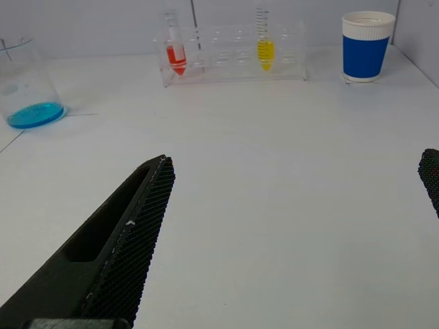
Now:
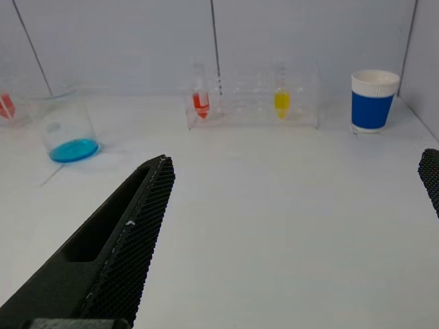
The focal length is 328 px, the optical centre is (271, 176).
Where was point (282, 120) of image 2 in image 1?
[267, 73]
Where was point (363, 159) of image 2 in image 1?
[357, 110]
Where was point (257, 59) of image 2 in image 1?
[237, 8]
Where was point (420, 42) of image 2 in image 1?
out of view
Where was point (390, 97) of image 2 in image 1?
[385, 40]
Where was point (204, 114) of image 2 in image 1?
[180, 70]
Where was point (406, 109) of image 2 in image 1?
[401, 57]
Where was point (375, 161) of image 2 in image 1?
[371, 111]
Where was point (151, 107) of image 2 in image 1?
[123, 67]
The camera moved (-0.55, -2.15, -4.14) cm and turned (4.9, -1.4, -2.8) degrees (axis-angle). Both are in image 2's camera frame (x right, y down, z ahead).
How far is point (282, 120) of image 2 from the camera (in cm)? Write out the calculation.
Same point in image 1: (267, 73)
Lens distortion: small
Without the rotation = (267, 73) rotated by (-4.9, 1.4, 2.8) degrees = (279, 103)
Disparity in y = 103 − 120 = -17 px
Pixels from centre = 103 − 176 = -73 px
Depth = (focal length × move down − pixels from centre × move ahead) ÷ disparity = (328 × (-2.15) − (-73) × (-4.14)) ÷ (-17) = (-705.2 − 302.22) ÷ (-17) = -1007.42 ÷ (-17) = 59.3 cm
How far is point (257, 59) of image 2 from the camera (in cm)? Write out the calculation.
Same point in image 1: (237, 8)
Lens distortion: small
Without the rotation = (237, 8) rotated by (-4.9, 1.4, 2.8) degrees = (253, 41)
Disparity in y = 41 − 59 = -18 px
Pixels from centre = 41 − 176 = -135 px
Depth = (focal length × move down − pixels from centre × move ahead) ÷ disparity = (328 × (-2.15) − (-135) × (-4.14)) ÷ (-18) = (-705.2 − 558.9) ÷ (-18) = -1264.1 ÷ (-18) = 70.2 cm
